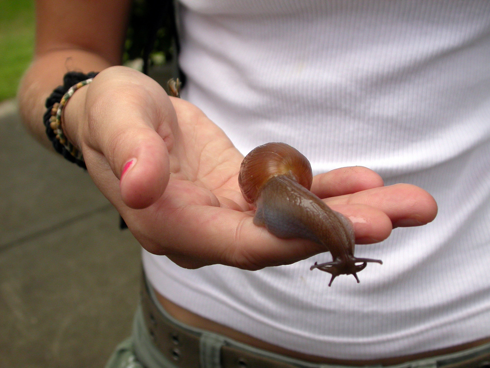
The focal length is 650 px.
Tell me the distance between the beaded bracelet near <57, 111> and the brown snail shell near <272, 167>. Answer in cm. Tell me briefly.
Somewhere around 10.8 centimeters.

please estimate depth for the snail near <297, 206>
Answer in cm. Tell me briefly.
Approximately 27.3 centimeters.

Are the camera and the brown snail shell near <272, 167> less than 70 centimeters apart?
Yes.

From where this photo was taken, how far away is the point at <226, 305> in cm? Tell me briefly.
Approximately 33.1 centimeters.

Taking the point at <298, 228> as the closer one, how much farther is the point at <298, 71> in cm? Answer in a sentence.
The point at <298, 71> is farther by 6.2 centimeters.

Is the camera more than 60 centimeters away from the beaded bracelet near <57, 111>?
No.

